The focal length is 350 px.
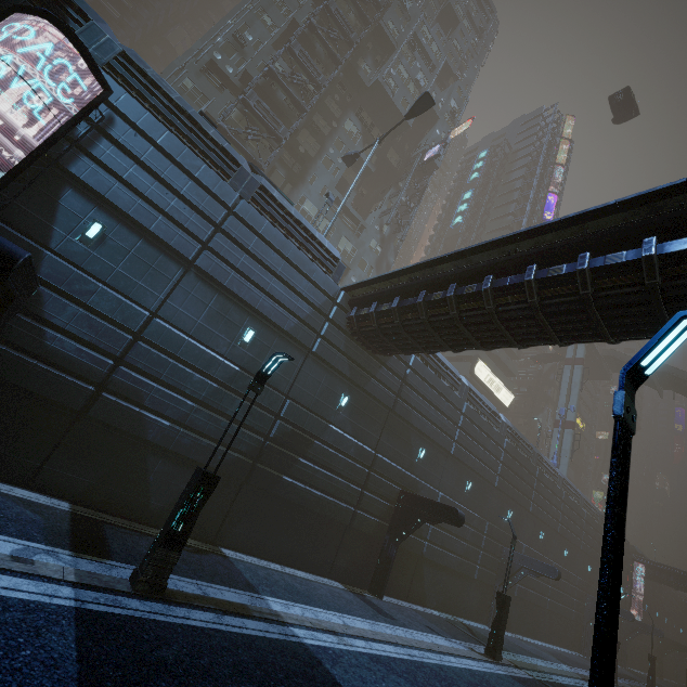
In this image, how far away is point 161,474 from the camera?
38.6 ft

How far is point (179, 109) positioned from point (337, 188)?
26.8 metres

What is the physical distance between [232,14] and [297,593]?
46.2 m

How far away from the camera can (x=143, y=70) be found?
1241 centimetres

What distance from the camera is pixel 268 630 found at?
792cm

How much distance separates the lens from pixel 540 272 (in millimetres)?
10101

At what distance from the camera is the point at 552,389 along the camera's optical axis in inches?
2327

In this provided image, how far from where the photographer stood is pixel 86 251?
35.7 ft

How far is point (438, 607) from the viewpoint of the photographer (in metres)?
20.1

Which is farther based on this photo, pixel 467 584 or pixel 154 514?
pixel 467 584

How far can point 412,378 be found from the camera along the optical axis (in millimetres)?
19775

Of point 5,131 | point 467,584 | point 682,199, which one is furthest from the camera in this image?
point 467,584

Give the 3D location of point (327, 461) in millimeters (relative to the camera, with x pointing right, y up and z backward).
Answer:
(-717, -5353, -15764)

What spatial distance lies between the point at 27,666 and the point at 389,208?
4060 centimetres

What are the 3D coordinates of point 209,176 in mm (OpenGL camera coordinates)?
(-5118, 6399, -13278)

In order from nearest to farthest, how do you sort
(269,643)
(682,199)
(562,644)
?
(269,643), (682,199), (562,644)

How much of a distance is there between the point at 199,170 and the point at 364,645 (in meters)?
16.5

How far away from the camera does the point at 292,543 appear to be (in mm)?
14597

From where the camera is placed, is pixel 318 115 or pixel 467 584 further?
pixel 318 115

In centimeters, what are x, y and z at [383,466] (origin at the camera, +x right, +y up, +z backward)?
(204, -635, -1789)

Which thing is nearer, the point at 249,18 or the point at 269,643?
the point at 269,643

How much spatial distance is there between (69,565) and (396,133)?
152 ft

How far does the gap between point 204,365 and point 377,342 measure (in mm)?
7812
